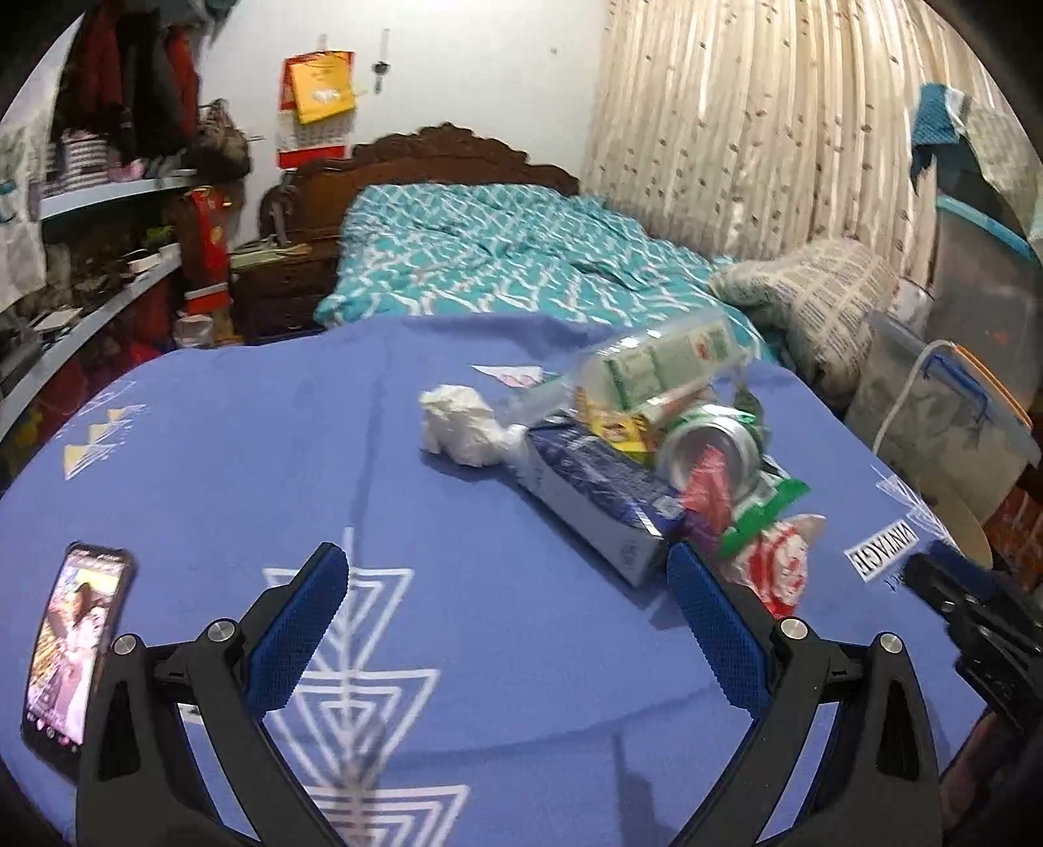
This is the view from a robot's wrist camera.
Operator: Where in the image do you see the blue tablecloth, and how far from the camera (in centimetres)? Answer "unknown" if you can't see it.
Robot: (456, 574), 21.3cm
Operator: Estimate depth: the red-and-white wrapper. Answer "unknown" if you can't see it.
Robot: roughly 16.8cm
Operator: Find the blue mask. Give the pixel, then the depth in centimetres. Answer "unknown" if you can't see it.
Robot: unknown
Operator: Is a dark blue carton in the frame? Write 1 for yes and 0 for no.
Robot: 1
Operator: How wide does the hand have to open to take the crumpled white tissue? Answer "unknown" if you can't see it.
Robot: roughly 5.0cm
